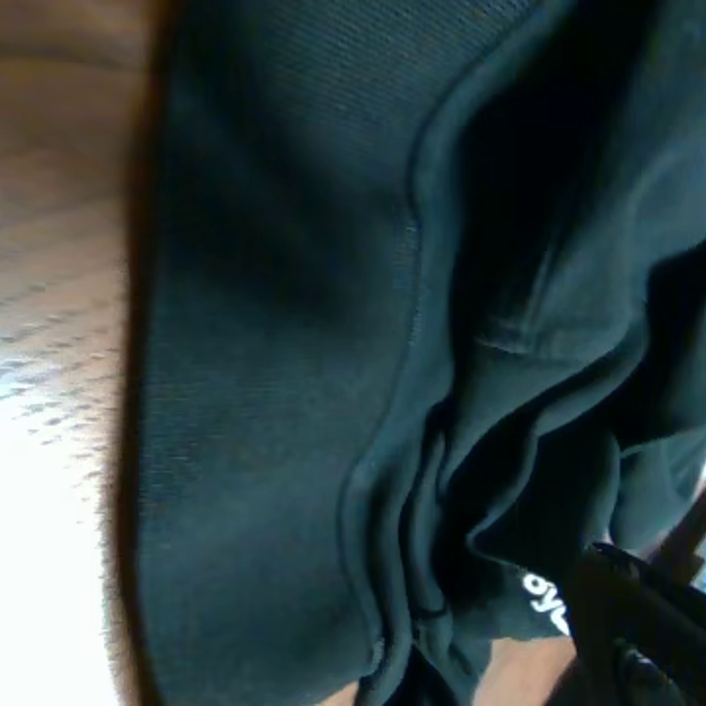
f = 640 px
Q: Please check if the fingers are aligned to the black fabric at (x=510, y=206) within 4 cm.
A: No
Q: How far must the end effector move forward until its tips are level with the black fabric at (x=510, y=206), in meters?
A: Looks like 0.072 m.
